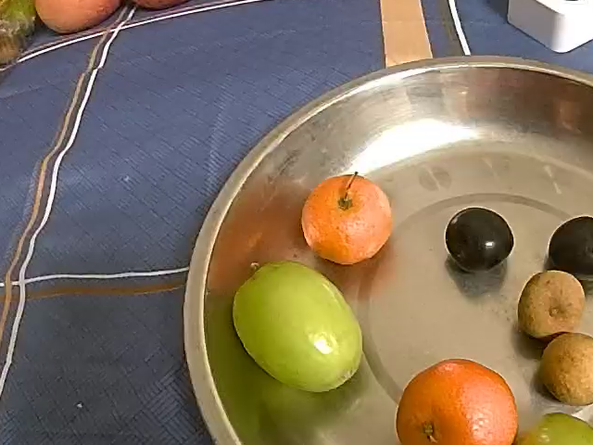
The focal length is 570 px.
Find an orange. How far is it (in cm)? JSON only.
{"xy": [456, 410], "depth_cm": 16.7}
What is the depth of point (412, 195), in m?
0.252
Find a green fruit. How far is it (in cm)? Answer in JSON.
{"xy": [296, 326], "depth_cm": 19.1}
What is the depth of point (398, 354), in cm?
21.6
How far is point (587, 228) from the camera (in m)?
0.212
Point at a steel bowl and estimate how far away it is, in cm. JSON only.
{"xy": [534, 142], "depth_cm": 25.5}
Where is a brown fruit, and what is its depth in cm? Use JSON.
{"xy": [548, 305], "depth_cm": 19.6}
